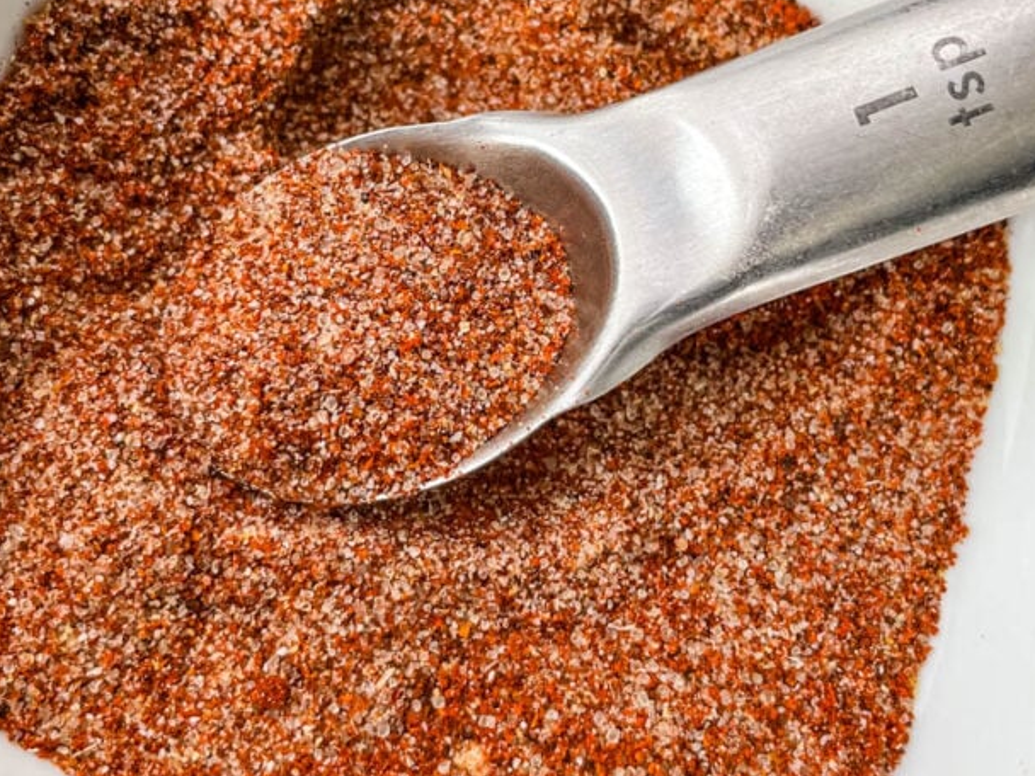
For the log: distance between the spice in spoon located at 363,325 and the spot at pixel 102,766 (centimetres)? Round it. Around 4 cm, point to point.
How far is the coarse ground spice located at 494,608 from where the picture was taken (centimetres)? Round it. 16 cm.
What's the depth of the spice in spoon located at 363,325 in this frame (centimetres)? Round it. The camera is 16 cm from the spice in spoon located at 363,325.
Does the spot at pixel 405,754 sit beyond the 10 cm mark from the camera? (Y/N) Y
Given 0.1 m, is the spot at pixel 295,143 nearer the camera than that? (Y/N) N
